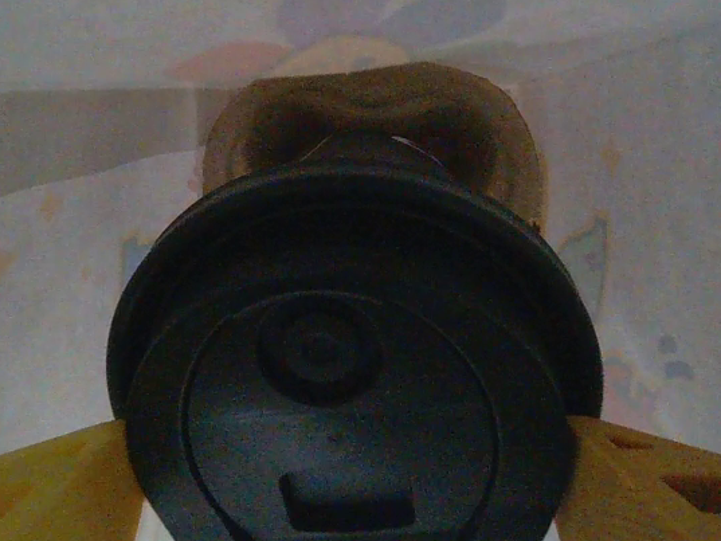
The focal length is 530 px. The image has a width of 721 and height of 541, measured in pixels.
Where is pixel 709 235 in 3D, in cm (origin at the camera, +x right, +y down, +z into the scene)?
(13.8, -1.4, 21.3)

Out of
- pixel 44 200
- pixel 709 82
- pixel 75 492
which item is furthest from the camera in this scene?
pixel 44 200

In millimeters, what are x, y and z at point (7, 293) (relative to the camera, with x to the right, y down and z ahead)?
(-163, 11, 235)

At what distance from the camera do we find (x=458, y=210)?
3.10 inches

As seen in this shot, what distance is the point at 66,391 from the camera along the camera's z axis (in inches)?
9.84

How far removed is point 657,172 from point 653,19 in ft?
0.18

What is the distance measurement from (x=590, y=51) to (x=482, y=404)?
165mm

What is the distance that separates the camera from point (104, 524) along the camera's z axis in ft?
0.26

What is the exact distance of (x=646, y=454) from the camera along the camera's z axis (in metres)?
0.08

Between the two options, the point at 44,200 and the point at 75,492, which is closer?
the point at 75,492

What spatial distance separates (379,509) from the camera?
88 mm

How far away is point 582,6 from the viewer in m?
0.19

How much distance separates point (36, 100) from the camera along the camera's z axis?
0.21 m

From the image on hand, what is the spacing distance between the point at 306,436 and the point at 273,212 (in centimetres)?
3.5

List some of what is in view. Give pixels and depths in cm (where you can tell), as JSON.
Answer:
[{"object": "takeout coffee", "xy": [356, 371], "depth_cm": 8.0}, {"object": "carrier", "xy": [356, 116]}]

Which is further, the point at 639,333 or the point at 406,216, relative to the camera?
the point at 639,333

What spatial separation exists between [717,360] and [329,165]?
0.22 m

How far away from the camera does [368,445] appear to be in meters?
0.08
